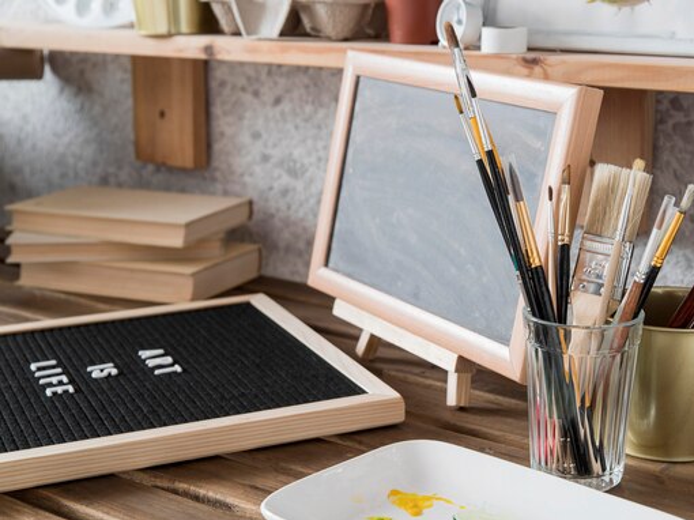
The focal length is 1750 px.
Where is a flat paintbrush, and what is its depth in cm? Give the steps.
Position in the image: (666, 245)
Opposite edges: (633, 316), (693, 184)
Size in pixels = sqrt((693 - 633)**2 + (316 - 184)**2) = 145 px
True size ~ 9.1 cm
Depth = focal length * true size / size in pixels = 1750 * 9.1 / 145 = 109.8 cm
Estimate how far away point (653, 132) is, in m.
1.380
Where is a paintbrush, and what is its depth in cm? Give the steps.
Position in the image: (497, 207)
Opposite edges: (456, 95), (532, 308)
Size in pixels = sqrt((532 - 456)**2 + (308 - 95)**2) = 226 px
True size ~ 14.5 cm
Depth = focal length * true size / size in pixels = 1750 * 14.5 / 226 = 112.3 cm
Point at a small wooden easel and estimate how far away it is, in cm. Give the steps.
Position in the image: (412, 346)
Opposite edges: (334, 308), (470, 384)
Size in pixels = sqrt((470 - 334)**2 + (384 - 308)**2) = 156 px
True size ~ 11.4 cm
Depth = focal length * true size / size in pixels = 1750 * 11.4 / 156 = 127.9 cm
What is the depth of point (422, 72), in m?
1.292
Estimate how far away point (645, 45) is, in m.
1.256
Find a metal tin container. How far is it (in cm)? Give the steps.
Position in the image: (682, 385)
Opposite edges: (675, 462), (687, 289)
Size in pixels = sqrt((687 - 675)**2 + (462 - 289)**2) = 173 px
True size ~ 11.5 cm
Depth = focal length * true size / size in pixels = 1750 * 11.5 / 173 = 116.3 cm
